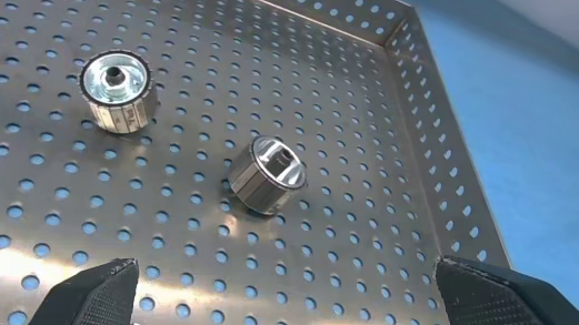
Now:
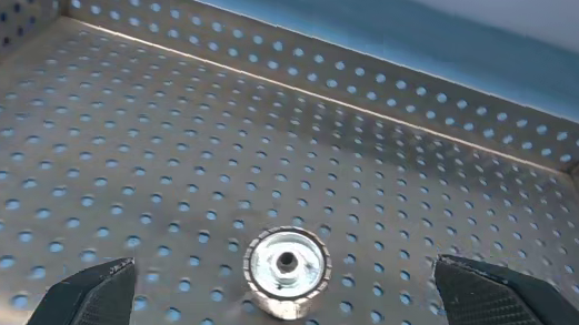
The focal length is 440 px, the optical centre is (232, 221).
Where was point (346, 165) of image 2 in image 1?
[186, 23]
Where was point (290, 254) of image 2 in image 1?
[117, 69]
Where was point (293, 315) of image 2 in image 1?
[126, 127]
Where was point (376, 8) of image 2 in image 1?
out of view
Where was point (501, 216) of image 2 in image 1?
[322, 73]
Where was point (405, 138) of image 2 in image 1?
[245, 7]
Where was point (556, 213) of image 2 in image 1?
[368, 74]
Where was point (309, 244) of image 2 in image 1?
[135, 63]
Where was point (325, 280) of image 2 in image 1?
[148, 89]
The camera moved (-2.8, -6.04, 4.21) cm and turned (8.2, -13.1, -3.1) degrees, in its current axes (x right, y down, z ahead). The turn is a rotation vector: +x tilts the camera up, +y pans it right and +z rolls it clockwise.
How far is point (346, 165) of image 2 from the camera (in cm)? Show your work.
Match in image 1: (186, 23)
Lens distortion: small
With the camera's turn undone = (186, 23) rotated by (-8.2, 13.1, 3.1) degrees = (296, 95)
Disparity in y = 95 - 165 = -70 px
Pixels from centre = 95 - 221 = -126 px
Depth = (focal length * move down - pixels from centre * move ahead) / disparity = (440 * (-6.04) - (-126) * 4.21) / (-70) = (-2657.6 - (-530.46)) / (-70) = -2127.14 / (-70) = 30.4 cm
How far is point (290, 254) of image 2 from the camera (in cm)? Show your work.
Match in image 1: (117, 69)
Lens distortion: small
With the camera's turn undone = (117, 69) rotated by (-8.2, 13.1, 3.1) degrees = (229, 137)
Disparity in y = 137 - 254 = -117 px
Pixels from centre = 137 - 221 = -84 px
Depth = (focal length * move down - pixels from centre * move ahead) / disparity = (440 * (-6.04) - (-84) * 4.21) / (-117) = (-2657.6 - (-353.64)) / (-117) = -2303.96 / (-117) = 19.7 cm
